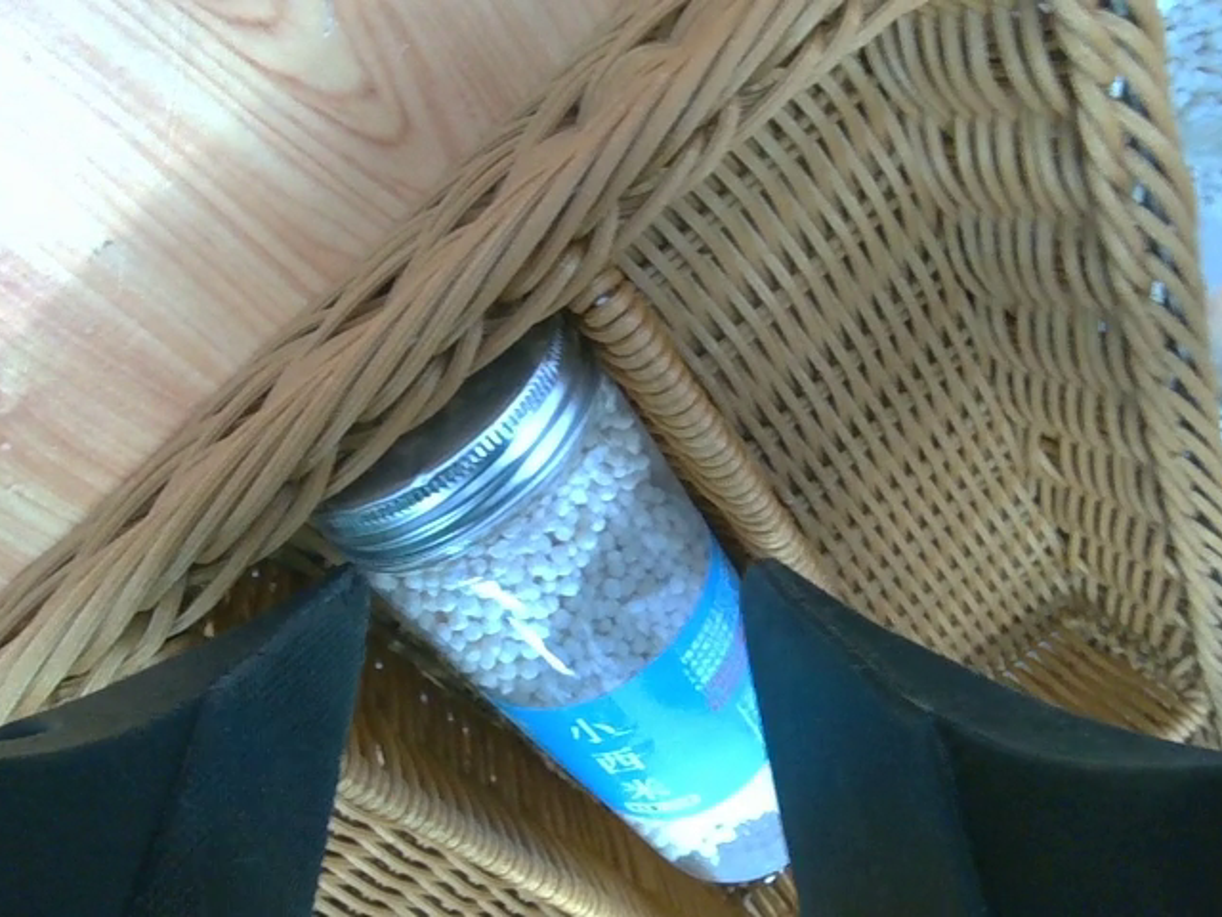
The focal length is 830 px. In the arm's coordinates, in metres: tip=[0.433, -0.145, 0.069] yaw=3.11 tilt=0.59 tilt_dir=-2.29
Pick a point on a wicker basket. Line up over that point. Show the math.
Wicker basket: pixel (842, 201)
Spot straight below the gripper: (558, 569)
Error right in the picture ≈ 0.089 m
Error up in the picture ≈ 0.056 m
Picture right, in the arm's axes = (cos(yaw), sin(yaw)) = (cos(3.11), sin(3.11)) = (-1.000, 0.032)
Picture up, in the arm's axes = (-sin(yaw), cos(yaw)) = (-0.032, -1.000)
Move = error right × picture right + error up × picture up = 0.089 × (-1.000, 0.032) + 0.056 × (-0.032, -1.000) = (-0.091, -0.053) m
Goal = tip + move = (0.433, -0.145) + (-0.091, -0.053) = (0.342, -0.198) m
Distance to move = √((-0.091)² + (-0.053)²) = 0.105 m
Lined up before moving (within 0.02 m)? 0.105 ≥ 0.02, so no
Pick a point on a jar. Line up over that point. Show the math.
Jar: pixel (522, 533)
Spot straight below the gripper: (558, 569)
Error right in the picture ≈ -0.010 m
Error up in the picture ≈ 0.013 m
Picture right, in the arm's axes = (cos(yaw), sin(yaw)) = (cos(3.11), sin(3.11)) = (-1.000, 0.032)
Picture up, in the arm's axes = (-sin(yaw), cos(yaw)) = (-0.032, -1.000)
Move = error right × picture right + error up × picture up = -0.010 × (-1.000, 0.032) + 0.013 × (-0.032, -1.000) = (0.010, -0.013) m
Goal = tip + move = (0.433, -0.145) + (0.010, -0.013) = (0.443, -0.158) m
Distance to move = √(0.010² + (-0.013)²) = 0.016 m
Lined up before moving (within 0.02 m)? 0.016 < 0.02, so yes
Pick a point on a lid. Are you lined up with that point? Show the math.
Lid: pixel (472, 459)
Spot straight below the gripper: (558, 569)
Error right in the picture ≈ -0.019 m
Error up in the picture ≈ 0.028 m
Picture right, in the arm's axes = (cos(yaw), sin(yaw)) = (cos(3.11), sin(3.11)) = (-1.000, 0.032)
Picture up, in the arm's axes = (-sin(yaw), cos(yaw)) = (-0.032, -1.000)
Move = error right × picture right + error up × picture up = -0.019 × (-1.000, 0.032) + 0.028 × (-0.032, -1.000) = (0.018, -0.029) m
Goal = tip + move = (0.433, -0.145) + (0.018, -0.029) = (0.451, -0.174) m
Distance to move = √(0.018² + (-0.029)²) = 0.034 m
Lined up (within 0.02 m)? 0.034 ≥ 0.02, so no
